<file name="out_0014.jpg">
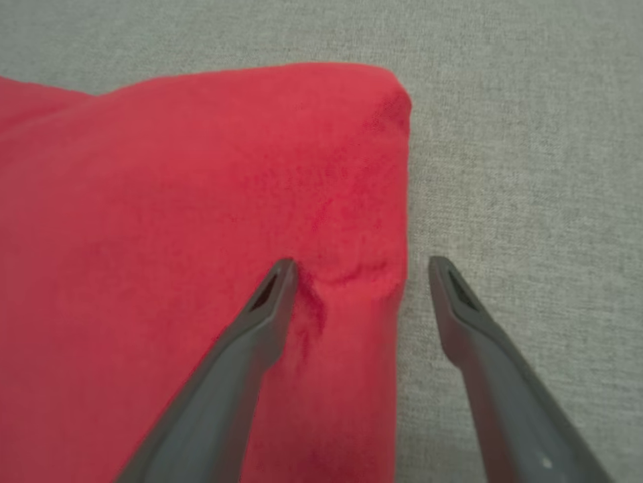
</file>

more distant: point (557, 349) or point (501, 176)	point (501, 176)
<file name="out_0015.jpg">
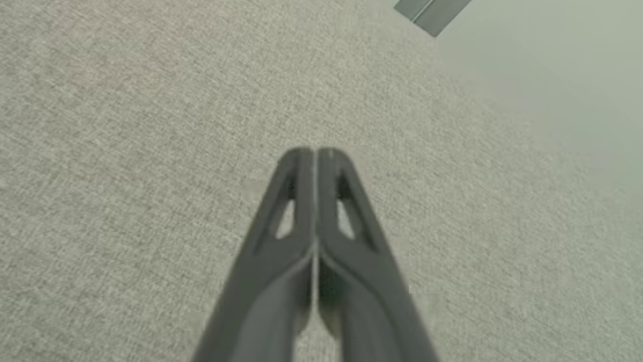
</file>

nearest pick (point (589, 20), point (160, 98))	point (160, 98)
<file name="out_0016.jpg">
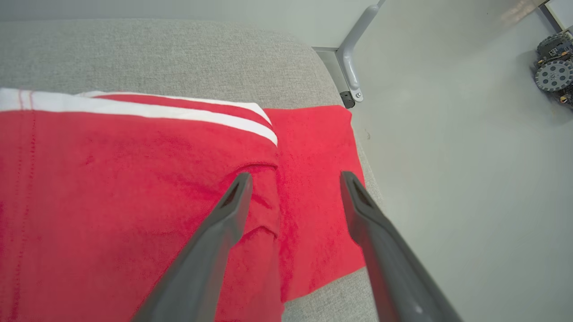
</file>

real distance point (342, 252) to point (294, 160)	96 mm
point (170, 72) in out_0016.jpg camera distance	210 mm
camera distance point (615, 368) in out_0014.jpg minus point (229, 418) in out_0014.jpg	35 mm
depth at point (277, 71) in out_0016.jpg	259 mm
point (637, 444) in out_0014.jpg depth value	93 mm
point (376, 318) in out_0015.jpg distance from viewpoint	72 mm
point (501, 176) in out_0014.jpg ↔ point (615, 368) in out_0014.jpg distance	78 mm
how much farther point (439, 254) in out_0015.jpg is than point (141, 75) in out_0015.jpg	39 mm
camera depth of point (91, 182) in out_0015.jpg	186 mm
